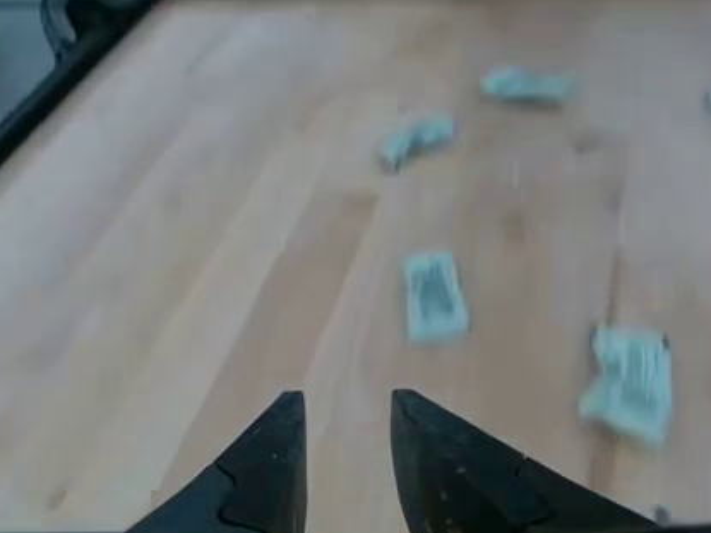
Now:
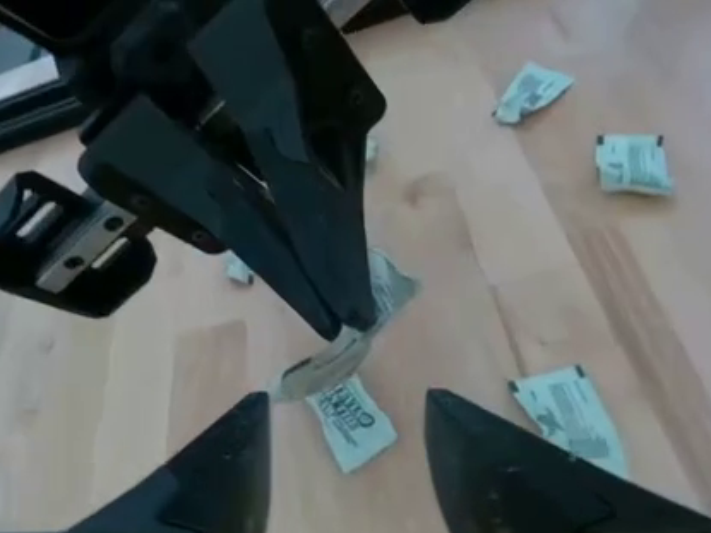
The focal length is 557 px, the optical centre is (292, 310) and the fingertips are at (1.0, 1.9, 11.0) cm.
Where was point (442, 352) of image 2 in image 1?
[542, 280]
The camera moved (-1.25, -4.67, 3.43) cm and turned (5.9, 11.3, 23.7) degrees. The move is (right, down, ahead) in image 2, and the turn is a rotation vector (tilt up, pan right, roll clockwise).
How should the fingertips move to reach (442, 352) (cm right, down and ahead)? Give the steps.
In image 1: (542, 280)
Lens distortion: small
Corrected for the turn = (542, 280) rotated by (-5.9, -11.3, -23.7) degrees = (402, 266)
Shift in y = 266 - 352 = -86 px
Pixels from centre = 266 - 310 = -44 px
Depth = (focal length × move down - pixels from centre × move ahead) / shift = (557 × (-4.67) - (-44) × 3.43) / (-86) = (-2601.19 - (-150.92)) / (-86) = -2450.27 / (-86) = 28.5 cm
Right of the camera = (x - centre x) × depth / focal length = (442 - 292) × 28.5 / 557 = 7.7 cm
Down from the camera = (y - centre y) × depth / focal length = (352 - 310) × 28.5 / 557 = 2.1 cm
Offset = (right, down, depth) - fingertips = (7.7, 2.1, 28.5) - (1.0, 1.9, 11.0) = (6.7, 0.2, 17.5) cm
Between the fingers? no
